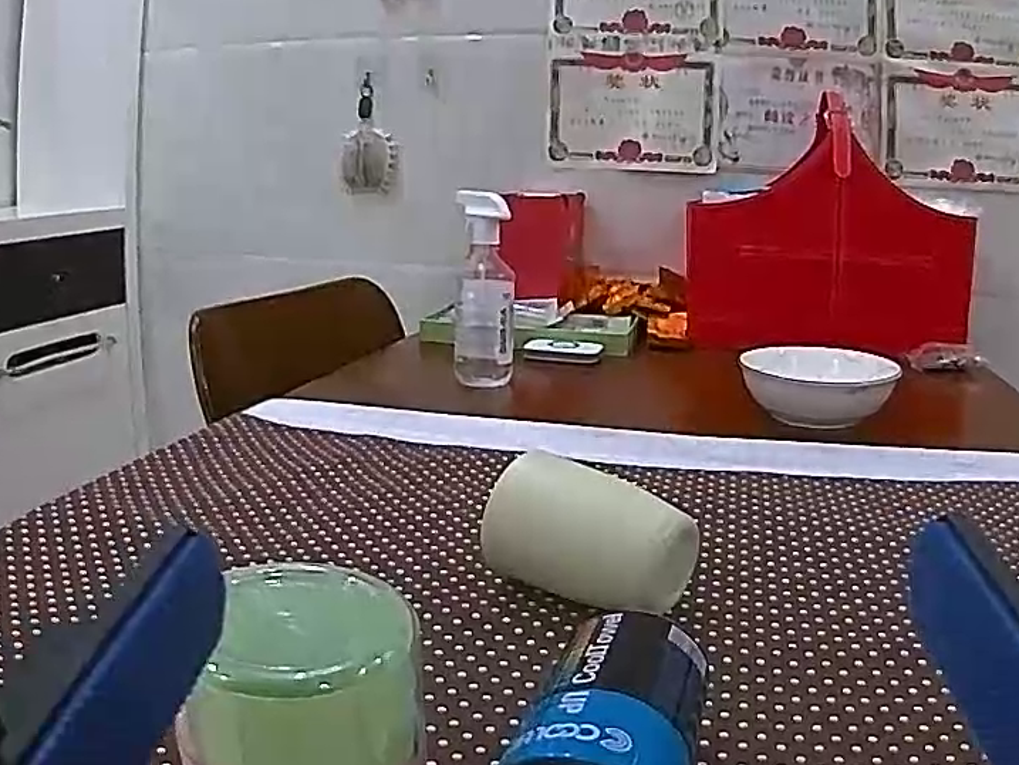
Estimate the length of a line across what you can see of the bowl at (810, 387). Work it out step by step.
Actual size ≈ 14.7 cm
Edges: (748, 387), (893, 387)
Size in pixels = 893 - 748 = 145 px
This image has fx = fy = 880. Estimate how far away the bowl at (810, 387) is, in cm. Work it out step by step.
Depth = focal length · actual size / size in pixels = 880 · 14.7 / 145 = 89.2 cm
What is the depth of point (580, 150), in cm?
144.4
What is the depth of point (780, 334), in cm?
122.2
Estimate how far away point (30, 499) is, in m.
1.320
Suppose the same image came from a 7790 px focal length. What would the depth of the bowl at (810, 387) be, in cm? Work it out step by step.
Depth = focal length · actual size / size in pixels = 7790 · 14.7 / 145 = 789.7 cm
